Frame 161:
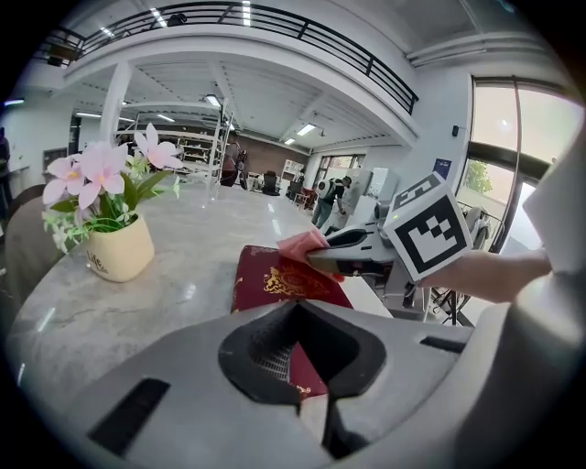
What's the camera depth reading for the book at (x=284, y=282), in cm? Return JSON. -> {"estimate_cm": 18.8}
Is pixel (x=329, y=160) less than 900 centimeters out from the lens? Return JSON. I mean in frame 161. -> {"estimate": true}
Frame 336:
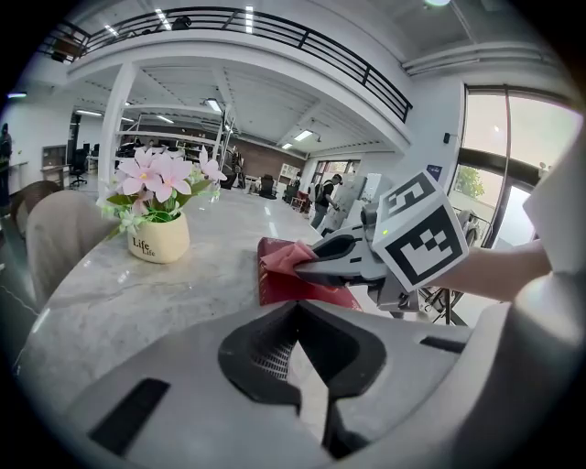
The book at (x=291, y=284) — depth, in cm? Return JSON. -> {"estimate_cm": 21.6}
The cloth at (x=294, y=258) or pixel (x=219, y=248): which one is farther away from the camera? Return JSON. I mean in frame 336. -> {"estimate": "pixel (x=219, y=248)"}
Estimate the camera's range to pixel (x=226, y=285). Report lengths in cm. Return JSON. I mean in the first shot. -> {"estimate_cm": 20.2}
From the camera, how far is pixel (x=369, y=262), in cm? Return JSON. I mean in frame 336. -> {"estimate_cm": 12.2}
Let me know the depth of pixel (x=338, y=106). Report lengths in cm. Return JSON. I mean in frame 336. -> {"estimate_cm": 173.2}
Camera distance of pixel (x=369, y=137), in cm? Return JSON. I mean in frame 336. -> {"estimate_cm": 277.5}
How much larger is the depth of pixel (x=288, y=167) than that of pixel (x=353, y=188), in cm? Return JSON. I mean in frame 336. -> {"estimate_cm": 210.0}
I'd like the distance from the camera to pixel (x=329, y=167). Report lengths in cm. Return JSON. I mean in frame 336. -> {"estimate_cm": 473.4}
